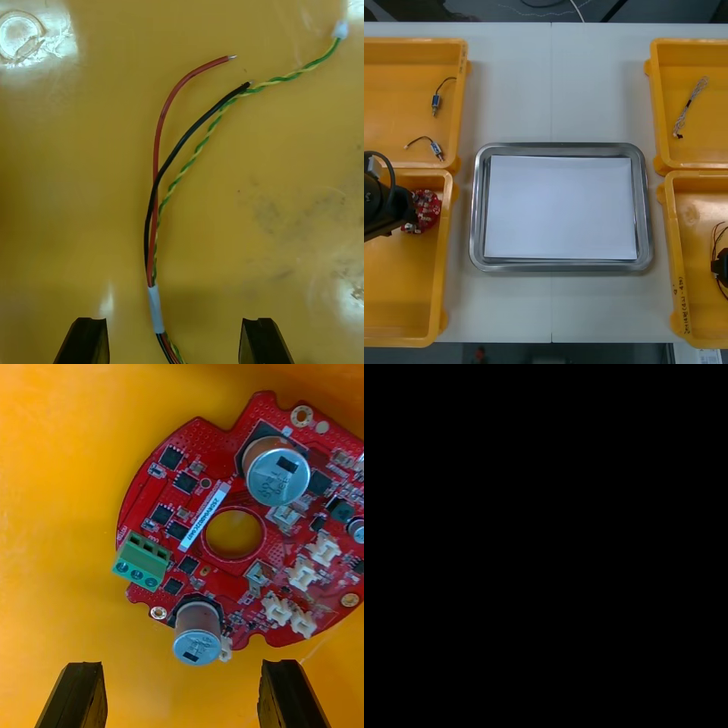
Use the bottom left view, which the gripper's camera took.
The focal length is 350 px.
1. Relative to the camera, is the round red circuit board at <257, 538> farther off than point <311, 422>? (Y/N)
Y
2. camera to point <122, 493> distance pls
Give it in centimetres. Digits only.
11.2
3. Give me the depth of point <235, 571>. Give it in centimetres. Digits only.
12.3
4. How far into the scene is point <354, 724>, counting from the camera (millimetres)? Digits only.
140
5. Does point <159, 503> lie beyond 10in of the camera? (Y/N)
N
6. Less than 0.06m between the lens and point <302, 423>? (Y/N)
N
